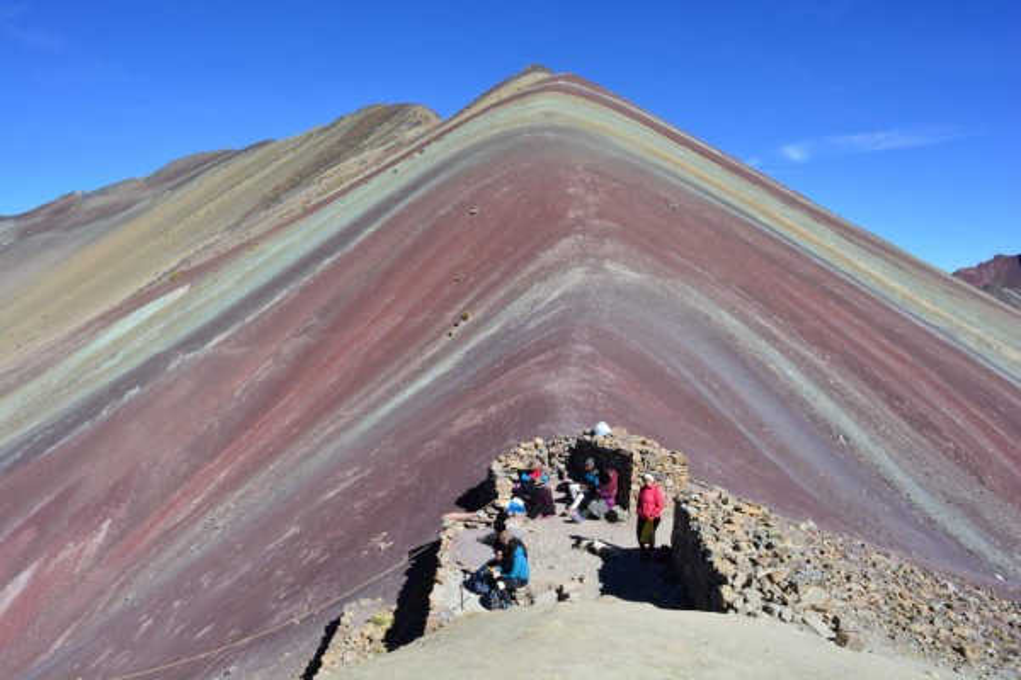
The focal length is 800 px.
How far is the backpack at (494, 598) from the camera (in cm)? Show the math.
Endpoints: (480, 600), (511, 600)
Physical size: about 36.5 cm
Size in the image = 511 - 480 = 31 px
Distance = focal length * physical size / size in the image = 800 * 36.5 / 31 = 941.9 cm
